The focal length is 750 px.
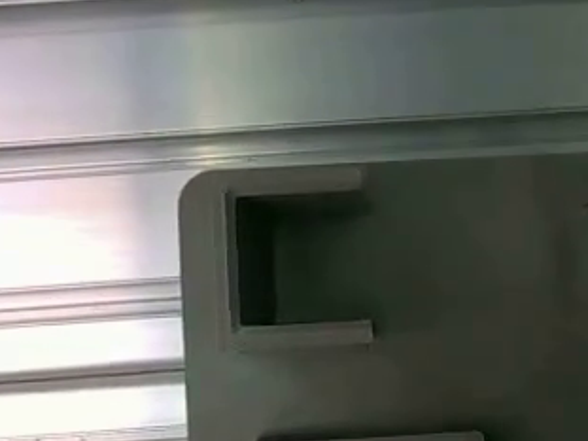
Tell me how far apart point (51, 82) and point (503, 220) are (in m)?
0.13

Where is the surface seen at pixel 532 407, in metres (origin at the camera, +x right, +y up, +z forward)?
(0.063, -0.049, 0.190)

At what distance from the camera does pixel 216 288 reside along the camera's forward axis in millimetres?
199

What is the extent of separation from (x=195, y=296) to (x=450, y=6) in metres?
0.11

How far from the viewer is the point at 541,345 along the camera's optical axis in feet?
0.63

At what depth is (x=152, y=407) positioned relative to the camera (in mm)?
202

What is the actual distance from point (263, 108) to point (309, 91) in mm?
13

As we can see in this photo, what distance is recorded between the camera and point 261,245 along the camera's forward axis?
0.19m

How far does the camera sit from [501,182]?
199 mm

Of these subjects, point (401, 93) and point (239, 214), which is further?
point (401, 93)

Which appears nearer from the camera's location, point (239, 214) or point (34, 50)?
point (239, 214)

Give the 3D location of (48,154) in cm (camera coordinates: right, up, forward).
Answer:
(-6.7, 1.8, 21.4)

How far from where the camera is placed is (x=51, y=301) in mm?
208

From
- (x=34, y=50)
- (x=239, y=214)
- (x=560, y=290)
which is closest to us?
(x=239, y=214)

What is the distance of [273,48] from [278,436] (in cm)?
10.6

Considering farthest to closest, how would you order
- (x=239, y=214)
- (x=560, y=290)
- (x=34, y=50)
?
1. (x=34, y=50)
2. (x=560, y=290)
3. (x=239, y=214)

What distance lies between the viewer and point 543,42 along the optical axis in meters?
0.21

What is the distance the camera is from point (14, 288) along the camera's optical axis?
8.17 inches

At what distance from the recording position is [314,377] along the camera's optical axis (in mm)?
194

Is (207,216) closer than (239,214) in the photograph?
No

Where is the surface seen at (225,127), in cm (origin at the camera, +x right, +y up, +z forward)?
(-1.8, 2.5, 21.1)

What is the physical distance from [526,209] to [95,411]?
5.04 inches
